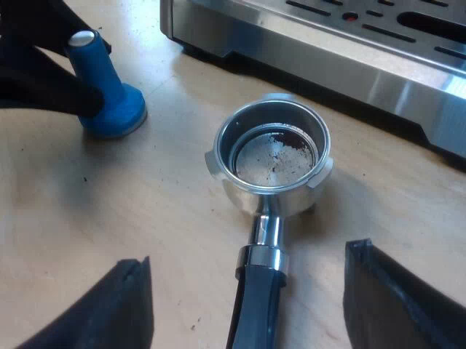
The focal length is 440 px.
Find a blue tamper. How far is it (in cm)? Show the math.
Pixel: (124, 112)
Endpoints: (97, 32), (117, 136)
Span in the image = sqrt((117 - 97)^2 + (136 - 32)^2) = 106 px
Real span ≈ 7.4 cm
Distance = focal length * real span / span in the image = 440 * 7.4 / 106 = 30.7 cm
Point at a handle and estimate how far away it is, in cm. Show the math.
Pixel: (261, 283)
Endpoints: (234, 305), (278, 312)
Span in the image = sqrt((278 - 234)^2 + (312 - 305)^2) = 45 px
Real span ≈ 2.1 cm
Distance = focal length * real span / span in the image = 440 * 2.1 / 45 = 20.5 cm
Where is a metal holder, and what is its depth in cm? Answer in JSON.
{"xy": [272, 163], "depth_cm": 24.4}
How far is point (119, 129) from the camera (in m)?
0.329
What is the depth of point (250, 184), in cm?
21.6
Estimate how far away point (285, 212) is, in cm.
22.9
